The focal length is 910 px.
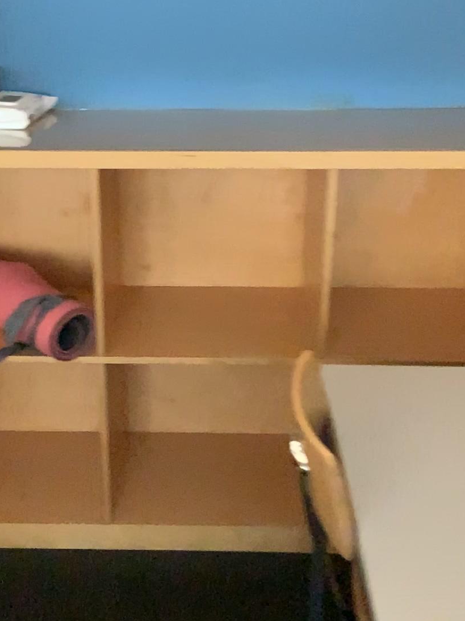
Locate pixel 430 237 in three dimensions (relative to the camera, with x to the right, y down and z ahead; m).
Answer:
(0.55, -0.20, 2.54)

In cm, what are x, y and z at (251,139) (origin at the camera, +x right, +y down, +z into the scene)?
(5, -41, 215)

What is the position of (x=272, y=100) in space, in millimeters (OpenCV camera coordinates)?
(106, -551, 2370)

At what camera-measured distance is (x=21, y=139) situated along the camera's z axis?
2081 mm

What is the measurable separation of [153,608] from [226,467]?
1.69 ft

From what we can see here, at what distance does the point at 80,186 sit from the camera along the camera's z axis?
2.37m

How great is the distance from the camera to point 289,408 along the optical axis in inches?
107

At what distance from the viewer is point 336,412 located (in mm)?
1649

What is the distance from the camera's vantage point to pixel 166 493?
2532mm

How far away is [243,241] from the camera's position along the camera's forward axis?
2.53 metres

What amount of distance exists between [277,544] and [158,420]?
564 millimetres

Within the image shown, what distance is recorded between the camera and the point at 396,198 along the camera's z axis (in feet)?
8.21

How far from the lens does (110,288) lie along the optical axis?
238 cm

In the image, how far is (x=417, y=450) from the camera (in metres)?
1.54
